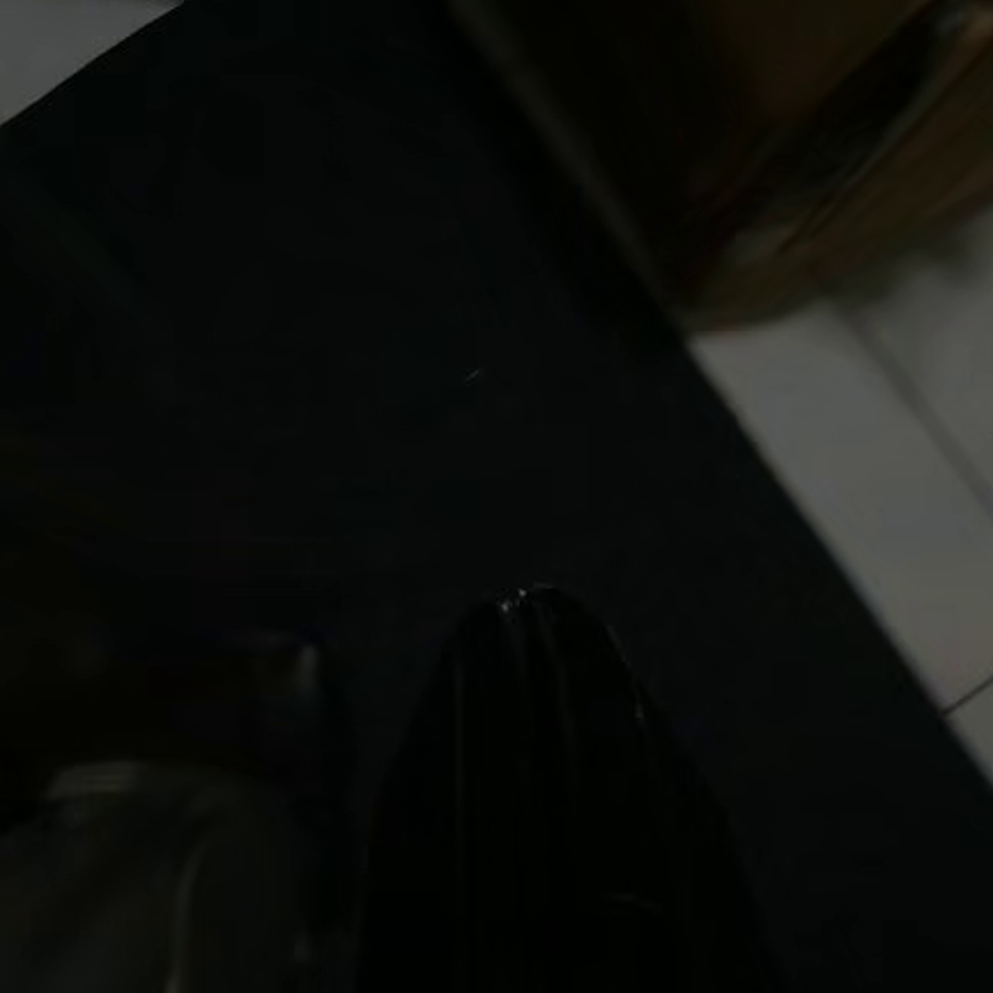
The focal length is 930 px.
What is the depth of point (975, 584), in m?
0.64
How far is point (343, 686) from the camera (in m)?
0.61
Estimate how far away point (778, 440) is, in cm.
65.3
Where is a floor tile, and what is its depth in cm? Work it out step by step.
Position in the image: (847, 447)
Edge pixels: (817, 527), (931, 445)
Span in pixels = sqrt((931 - 817)^2 + (527 - 445)^2) = 140 px
Physical span ≈ 10.4 cm
Distance = focal length * physical span / span in pixels = 930 * 10.4 / 140 = 69.1 cm
